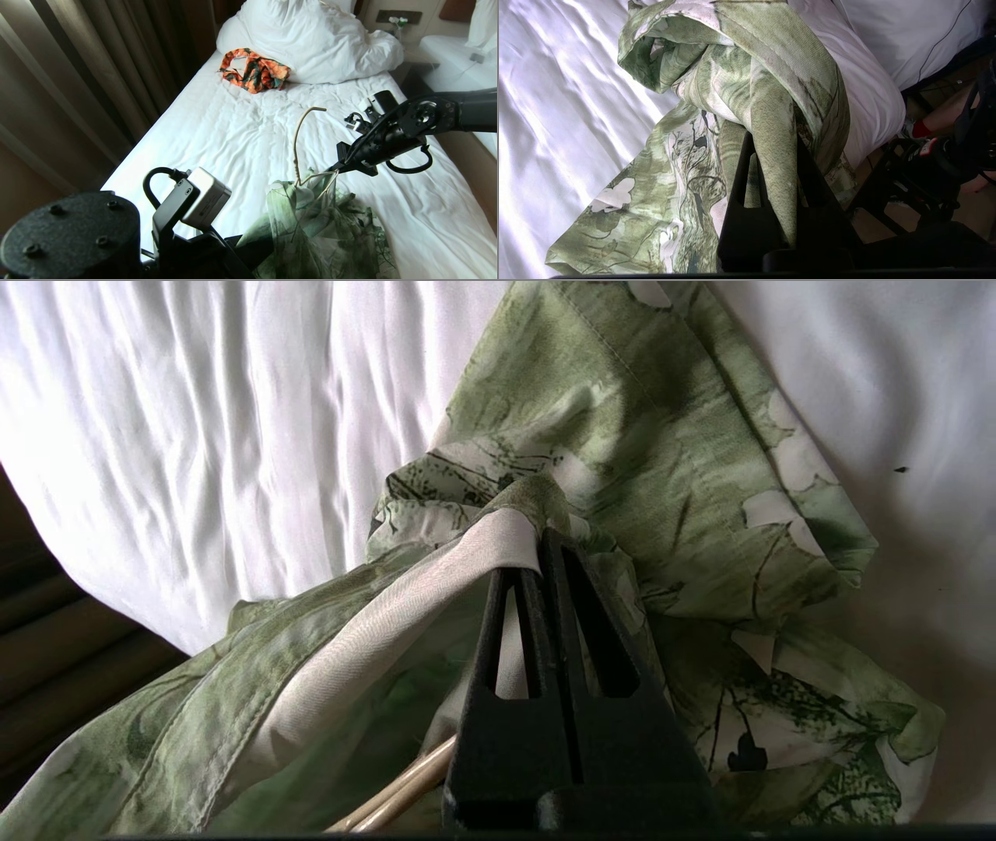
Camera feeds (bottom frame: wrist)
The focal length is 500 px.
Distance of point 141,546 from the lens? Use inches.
18.8 inches

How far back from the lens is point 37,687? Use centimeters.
123.9 centimeters

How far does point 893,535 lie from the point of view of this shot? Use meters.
0.172 meters

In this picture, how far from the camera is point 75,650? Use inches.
50.7 inches

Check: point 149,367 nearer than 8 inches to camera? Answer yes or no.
no

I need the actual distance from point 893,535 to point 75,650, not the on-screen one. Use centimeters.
167.7 centimeters

